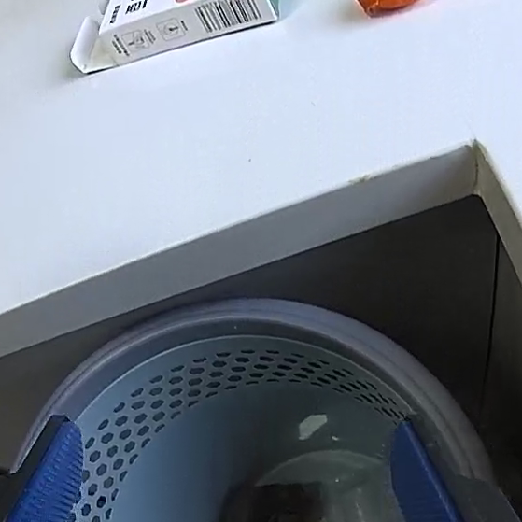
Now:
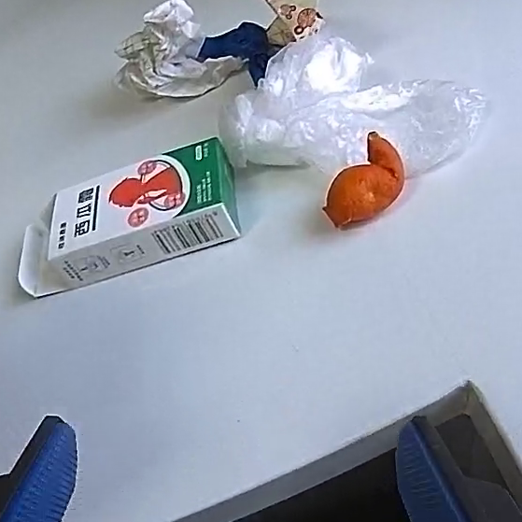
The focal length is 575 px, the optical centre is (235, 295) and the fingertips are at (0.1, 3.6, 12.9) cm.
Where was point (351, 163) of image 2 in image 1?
out of view
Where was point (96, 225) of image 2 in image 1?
[146, 5]
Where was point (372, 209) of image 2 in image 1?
out of view
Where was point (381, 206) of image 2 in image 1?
out of view
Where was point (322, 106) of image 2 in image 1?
out of view
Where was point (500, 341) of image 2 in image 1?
[512, 111]
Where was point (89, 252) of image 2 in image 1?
[136, 26]
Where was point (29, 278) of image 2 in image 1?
[81, 56]
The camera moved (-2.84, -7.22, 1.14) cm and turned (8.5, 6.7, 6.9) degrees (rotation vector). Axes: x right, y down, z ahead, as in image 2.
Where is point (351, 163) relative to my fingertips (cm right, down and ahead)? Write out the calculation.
In image 1: out of view, so can't triangulate
Depth by eye ≈ 27.2 cm
Right of the camera ≈ 5.7 cm
Down from the camera ≈ -6.4 cm
Offset = (right, down, depth) - fingertips = (5.7, -6.4, 27.2) - (0.1, 3.6, 12.9) = (5.6, -10.0, 14.3) cm
Between the fingers? no
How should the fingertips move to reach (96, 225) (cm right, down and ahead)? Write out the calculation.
In image 1: (146, 5)
Lens distortion: too large to triangulate
Depth by eye ≈ 28.6 cm
Right of the camera ≈ -7.1 cm
Down from the camera ≈ -3.6 cm
Offset = (right, down, depth) - fingertips = (-7.1, -3.6, 28.6) - (0.1, 3.6, 12.9) = (-7.2, -7.2, 15.7) cm
Between the fingers? no
